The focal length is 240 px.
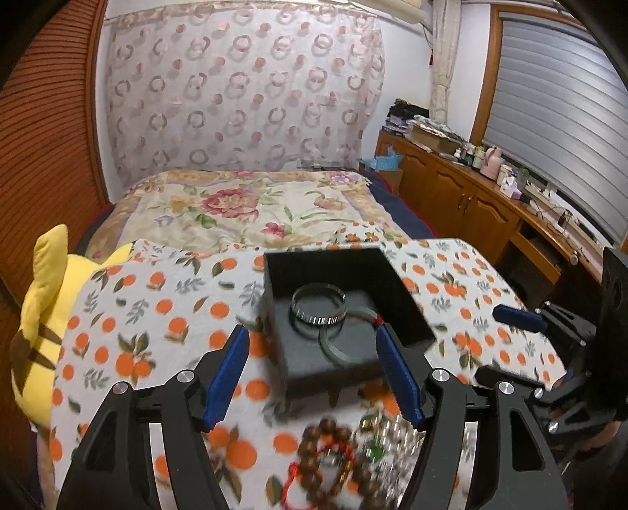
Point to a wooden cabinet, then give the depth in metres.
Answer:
[471, 195], 1.226 metres

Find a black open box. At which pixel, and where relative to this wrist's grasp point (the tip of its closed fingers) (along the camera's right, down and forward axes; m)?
(408,310), offset (0.091, 0.006, 0.084)

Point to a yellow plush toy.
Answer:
(43, 314)

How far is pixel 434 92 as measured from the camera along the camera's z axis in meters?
1.49

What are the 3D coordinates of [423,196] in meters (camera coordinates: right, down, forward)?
(0.818, -0.527, 1.620)

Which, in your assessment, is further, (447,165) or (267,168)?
(267,168)

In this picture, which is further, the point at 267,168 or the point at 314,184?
the point at 267,168

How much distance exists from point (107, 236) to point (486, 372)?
1.01 metres

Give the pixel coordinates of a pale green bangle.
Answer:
(345, 341)

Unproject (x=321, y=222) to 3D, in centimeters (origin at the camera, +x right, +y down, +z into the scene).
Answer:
(3.0, -17.8, 94.3)

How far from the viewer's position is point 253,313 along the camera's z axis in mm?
244

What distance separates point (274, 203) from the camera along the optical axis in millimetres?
1019

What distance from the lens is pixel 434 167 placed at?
4.818ft

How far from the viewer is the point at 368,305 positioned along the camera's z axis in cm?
27.1

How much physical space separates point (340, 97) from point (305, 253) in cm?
199.4

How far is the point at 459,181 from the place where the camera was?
129.2 cm

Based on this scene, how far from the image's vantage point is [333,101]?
166.1cm

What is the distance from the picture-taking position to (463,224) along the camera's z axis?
1.32 meters

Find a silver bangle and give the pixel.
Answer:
(319, 308)

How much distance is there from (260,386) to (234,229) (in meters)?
0.72

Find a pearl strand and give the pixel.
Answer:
[389, 432]

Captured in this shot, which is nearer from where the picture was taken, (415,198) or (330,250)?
(330,250)

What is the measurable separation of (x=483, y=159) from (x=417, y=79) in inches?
43.17
